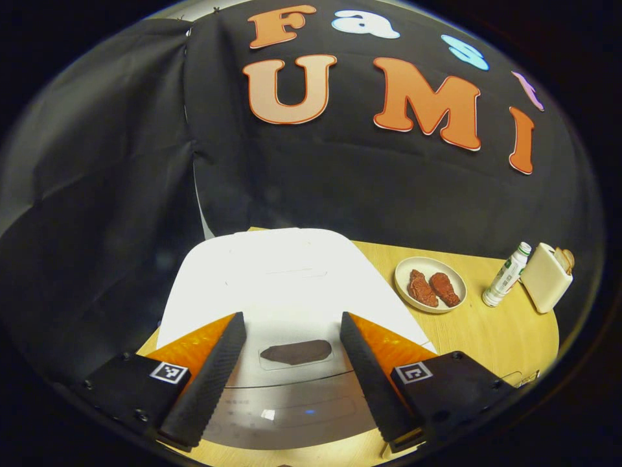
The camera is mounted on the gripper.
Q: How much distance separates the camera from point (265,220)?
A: 816 millimeters
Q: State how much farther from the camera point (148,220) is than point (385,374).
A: 484 millimeters
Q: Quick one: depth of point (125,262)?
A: 468 millimeters
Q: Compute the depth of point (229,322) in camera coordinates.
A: 129 millimeters
